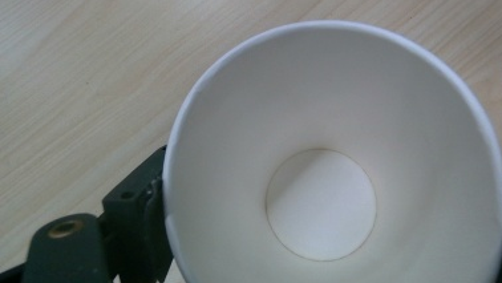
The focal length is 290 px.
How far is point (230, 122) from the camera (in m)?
0.088
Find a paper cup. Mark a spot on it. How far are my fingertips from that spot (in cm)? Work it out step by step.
Where the fingertips would meet: pixel (306, 154), depth ≈ 11.4 cm
Paper cup: pixel (332, 156), depth ≈ 13.1 cm
Forward = object depth - fingertip depth = 13.1 - 11.4 = 1.7 cm
Right of the fingertips ≈ 1.4 cm
Down from the fingertips ≈ 0.2 cm
Total distance = √(forward² + right² + down²) = √(1.7² + 1.4² + 0.2²) = 2.2 cm
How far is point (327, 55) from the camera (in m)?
0.081
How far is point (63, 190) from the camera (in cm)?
17.1
